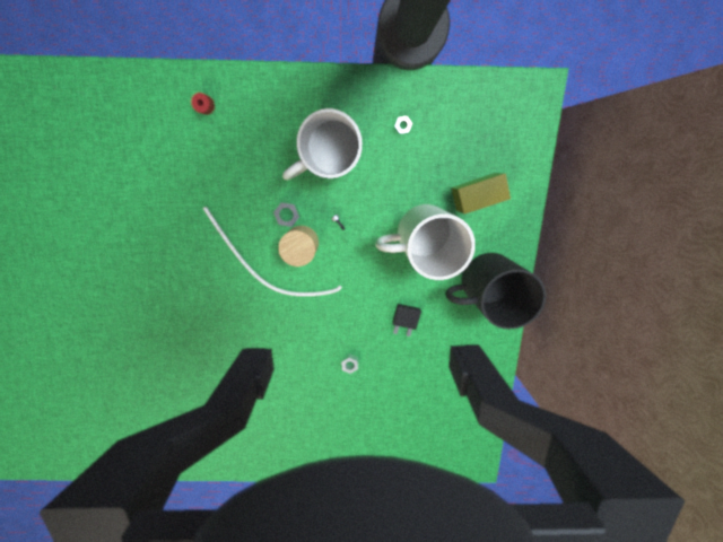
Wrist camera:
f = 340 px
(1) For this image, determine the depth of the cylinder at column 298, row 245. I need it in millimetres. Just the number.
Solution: 473
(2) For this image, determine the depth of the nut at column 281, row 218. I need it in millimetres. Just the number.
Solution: 496
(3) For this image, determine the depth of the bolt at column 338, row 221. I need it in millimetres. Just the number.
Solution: 501
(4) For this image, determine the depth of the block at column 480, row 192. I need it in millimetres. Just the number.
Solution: 460
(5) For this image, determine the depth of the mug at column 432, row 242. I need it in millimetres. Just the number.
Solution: 515
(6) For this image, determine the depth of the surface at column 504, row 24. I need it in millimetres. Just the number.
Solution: 1203
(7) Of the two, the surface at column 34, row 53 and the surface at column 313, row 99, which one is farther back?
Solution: surface at column 34, row 53
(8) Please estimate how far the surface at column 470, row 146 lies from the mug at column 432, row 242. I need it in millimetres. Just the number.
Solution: 144
